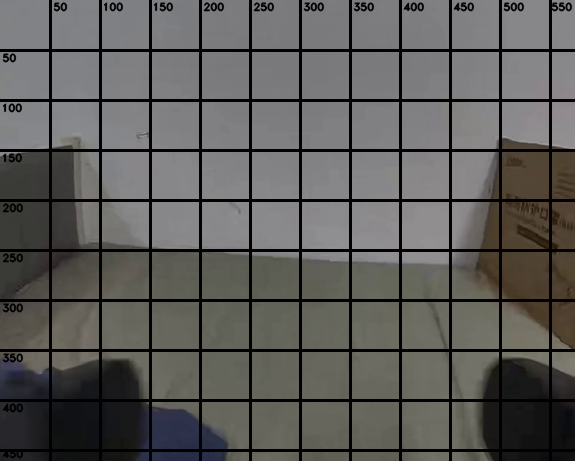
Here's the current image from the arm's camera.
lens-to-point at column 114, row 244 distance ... 114.0 centimetres
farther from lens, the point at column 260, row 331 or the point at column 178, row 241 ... the point at column 178, row 241
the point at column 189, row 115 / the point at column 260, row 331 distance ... 71.5 centimetres
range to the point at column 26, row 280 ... 78.1 centimetres
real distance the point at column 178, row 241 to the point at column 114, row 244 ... 24.7 centimetres
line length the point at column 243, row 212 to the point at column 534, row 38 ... 127.5 centimetres
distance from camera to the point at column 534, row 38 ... 90.9 centimetres
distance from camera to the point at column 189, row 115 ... 103.1 centimetres
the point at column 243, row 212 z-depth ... 112.9 centimetres
